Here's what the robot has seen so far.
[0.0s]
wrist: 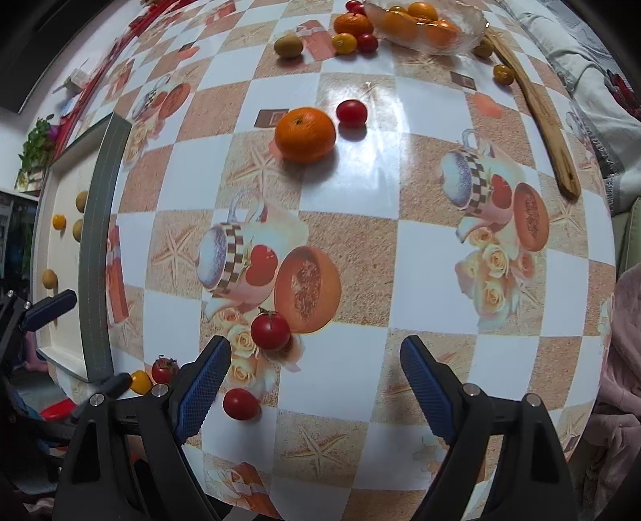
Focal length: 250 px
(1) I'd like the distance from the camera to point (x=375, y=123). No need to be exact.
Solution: 0.15 meters
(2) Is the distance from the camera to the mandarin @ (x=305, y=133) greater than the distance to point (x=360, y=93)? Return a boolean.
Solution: false
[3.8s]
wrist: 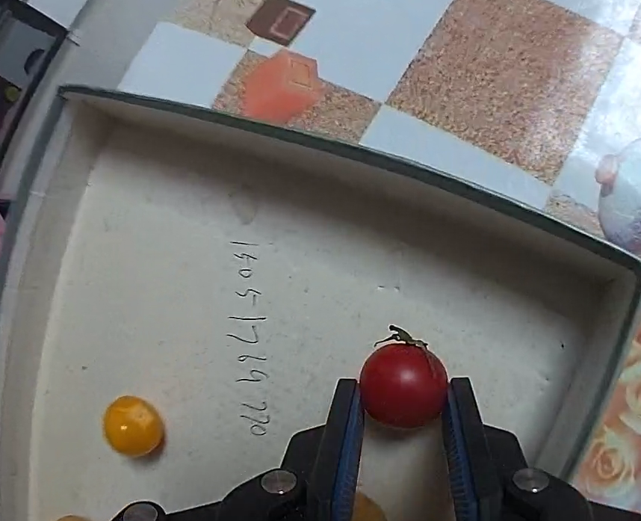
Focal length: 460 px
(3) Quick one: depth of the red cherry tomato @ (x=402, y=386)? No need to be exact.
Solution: 0.11 meters
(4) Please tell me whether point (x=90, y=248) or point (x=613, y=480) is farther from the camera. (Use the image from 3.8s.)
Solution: point (x=90, y=248)
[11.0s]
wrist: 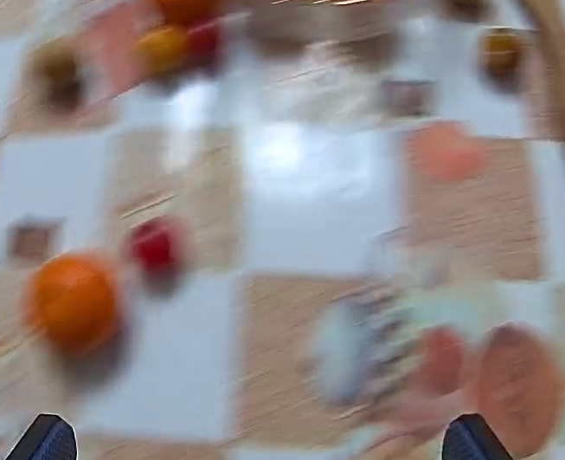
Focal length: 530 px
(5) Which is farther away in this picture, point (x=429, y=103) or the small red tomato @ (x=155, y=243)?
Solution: point (x=429, y=103)
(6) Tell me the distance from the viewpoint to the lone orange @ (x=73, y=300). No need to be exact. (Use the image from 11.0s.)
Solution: 0.18 meters
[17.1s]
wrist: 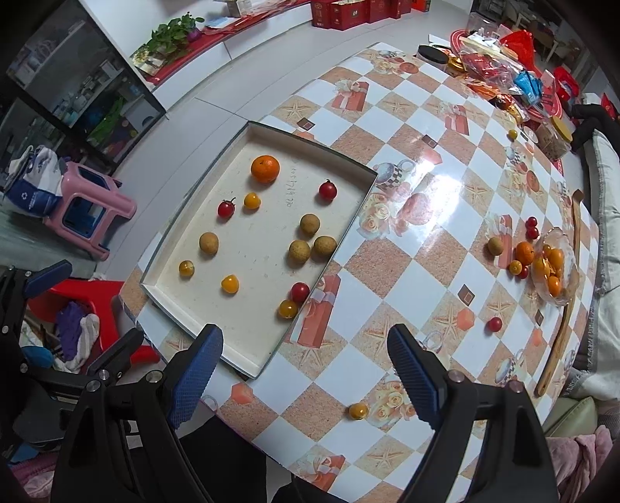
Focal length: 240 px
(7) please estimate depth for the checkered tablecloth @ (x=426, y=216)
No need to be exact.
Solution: 0.29 meters
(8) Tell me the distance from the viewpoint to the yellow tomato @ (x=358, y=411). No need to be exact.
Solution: 0.24 meters
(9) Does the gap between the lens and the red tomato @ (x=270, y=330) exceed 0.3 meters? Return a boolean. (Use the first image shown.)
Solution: false
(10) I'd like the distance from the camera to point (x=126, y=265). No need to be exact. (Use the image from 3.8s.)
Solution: 0.17 meters
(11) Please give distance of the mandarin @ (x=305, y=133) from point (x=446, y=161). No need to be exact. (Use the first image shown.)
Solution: 0.10 meters
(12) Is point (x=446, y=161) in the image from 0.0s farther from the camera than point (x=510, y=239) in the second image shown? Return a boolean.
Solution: true
